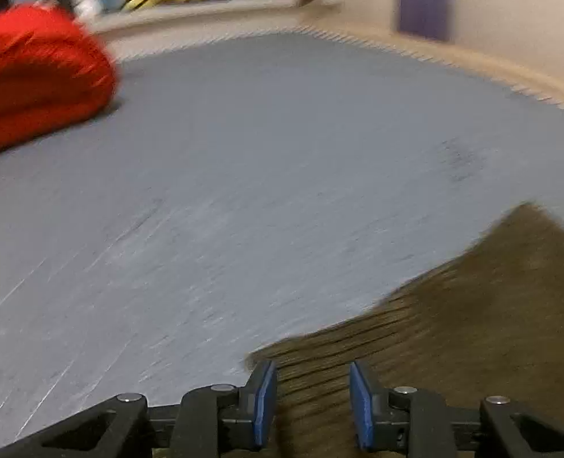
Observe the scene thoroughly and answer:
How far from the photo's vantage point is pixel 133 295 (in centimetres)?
34.0

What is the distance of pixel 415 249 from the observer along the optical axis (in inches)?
14.61

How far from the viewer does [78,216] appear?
0.45m

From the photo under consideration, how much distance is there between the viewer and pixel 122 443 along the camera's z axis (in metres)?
0.07

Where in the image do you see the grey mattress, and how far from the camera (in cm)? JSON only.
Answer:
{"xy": [269, 159], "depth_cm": 54.0}

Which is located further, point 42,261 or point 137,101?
point 137,101

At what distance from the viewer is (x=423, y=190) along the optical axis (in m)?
0.46

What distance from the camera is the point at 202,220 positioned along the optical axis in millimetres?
427

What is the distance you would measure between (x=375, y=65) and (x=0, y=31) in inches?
32.91

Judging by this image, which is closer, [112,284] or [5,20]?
[112,284]

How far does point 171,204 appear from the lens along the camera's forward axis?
0.46m

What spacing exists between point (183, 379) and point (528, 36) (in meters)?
1.44

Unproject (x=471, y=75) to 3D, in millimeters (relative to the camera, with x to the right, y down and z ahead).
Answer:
(467, -397, 949)

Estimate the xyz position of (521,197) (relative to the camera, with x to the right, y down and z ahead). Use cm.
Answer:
(28.3, -4.3, 45.0)

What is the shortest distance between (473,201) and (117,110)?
668 millimetres

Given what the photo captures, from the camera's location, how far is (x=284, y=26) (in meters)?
1.47

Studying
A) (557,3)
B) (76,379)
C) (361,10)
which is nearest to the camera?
(76,379)

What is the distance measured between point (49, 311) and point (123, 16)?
1150mm
